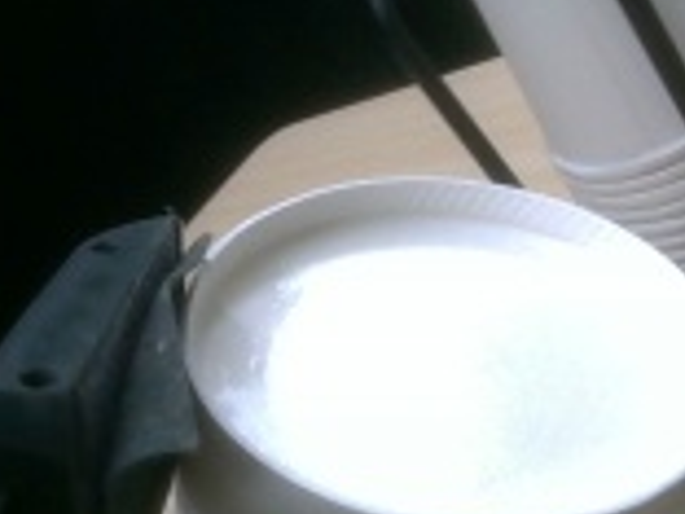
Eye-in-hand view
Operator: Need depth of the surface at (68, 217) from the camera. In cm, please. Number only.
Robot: 123.4
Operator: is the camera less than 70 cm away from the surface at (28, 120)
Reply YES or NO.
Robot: NO
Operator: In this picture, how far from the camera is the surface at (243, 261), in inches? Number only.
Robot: 3.6
